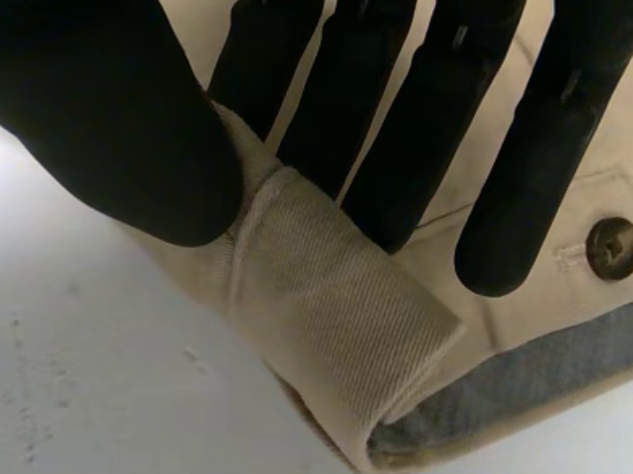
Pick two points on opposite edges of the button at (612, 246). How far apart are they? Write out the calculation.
Actual size ≈ 2.0 cm
Endpoints: (612, 217), (612, 280)
Size in the image = 280 − 217 = 63 px
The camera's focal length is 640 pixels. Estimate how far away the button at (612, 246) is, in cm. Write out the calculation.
Depth = focal length × actual size ÷ size in the image = 640 × 2.0 ÷ 63 = 20.3 cm
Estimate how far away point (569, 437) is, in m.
0.18
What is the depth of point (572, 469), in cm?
18.4
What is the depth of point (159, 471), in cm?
15.1
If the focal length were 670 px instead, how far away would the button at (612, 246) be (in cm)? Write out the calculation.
Depth = focal length × actual size ÷ size in the image = 670 × 2.0 ÷ 63 = 21.3 cm
